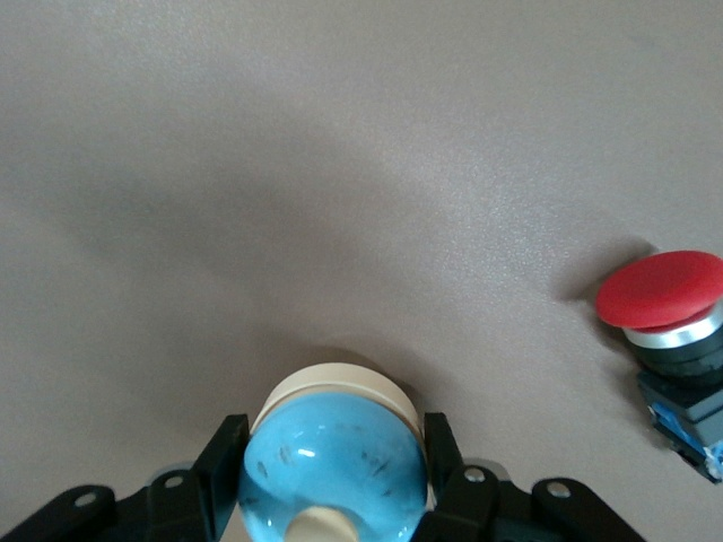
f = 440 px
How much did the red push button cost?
Can't tell from the photo
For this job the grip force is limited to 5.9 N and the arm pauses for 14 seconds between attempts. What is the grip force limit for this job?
5.9 N
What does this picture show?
A glossy light-blue rounded object with a cream rim sits between black gripper fingers, with a red mushroom-style push button off to the right on a plain greyish surface.
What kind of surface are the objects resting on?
A plain, smooth greyish-beige surface
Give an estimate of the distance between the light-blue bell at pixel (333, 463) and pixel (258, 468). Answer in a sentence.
I get 2.3 centimetres.
